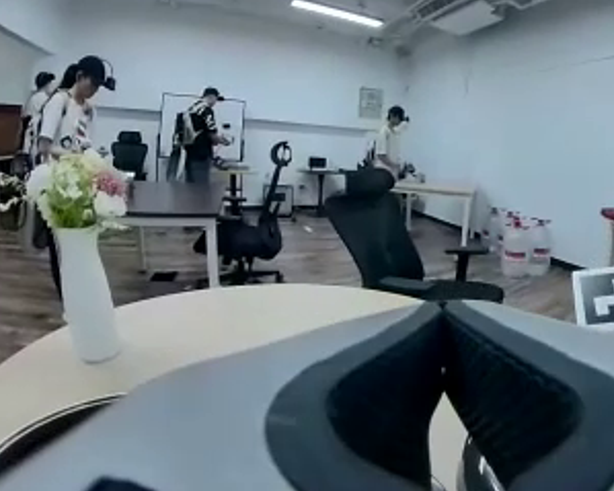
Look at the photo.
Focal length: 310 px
### In this image, is the surface at (343, 278) over 6 m away from the camera?
No.

### What's the depth of the surface at (237, 25) in this frame?
4.28 m.

### Distance of the surface at (491, 190) from the lens?
3.33 m.

### For this image, determine the depth of the surface at (481, 229).
3.58 m.

### Is the surface at (438, 50) less than 6 m out from the lens?
Yes.

### In this picture, how far from the camera is the surface at (557, 5)?
1.86 m.

### the depth at the surface at (508, 212)?
2.99 m.

### Compute the norm of the vector from the surface at (557, 5) to the surface at (237, 25).
4.60 m.

